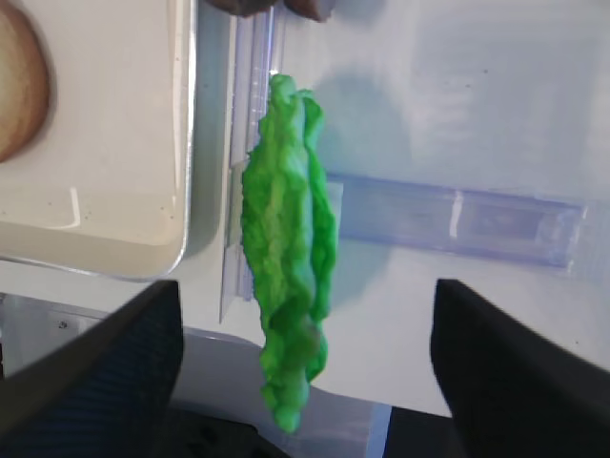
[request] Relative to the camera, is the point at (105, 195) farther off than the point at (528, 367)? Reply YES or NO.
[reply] YES
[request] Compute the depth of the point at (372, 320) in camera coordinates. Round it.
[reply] approximately 0.25 m
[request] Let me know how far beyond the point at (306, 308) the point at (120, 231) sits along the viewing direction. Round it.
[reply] approximately 0.14 m
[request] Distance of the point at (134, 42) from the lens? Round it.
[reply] approximately 0.23 m
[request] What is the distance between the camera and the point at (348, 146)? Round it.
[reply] approximately 0.23 m
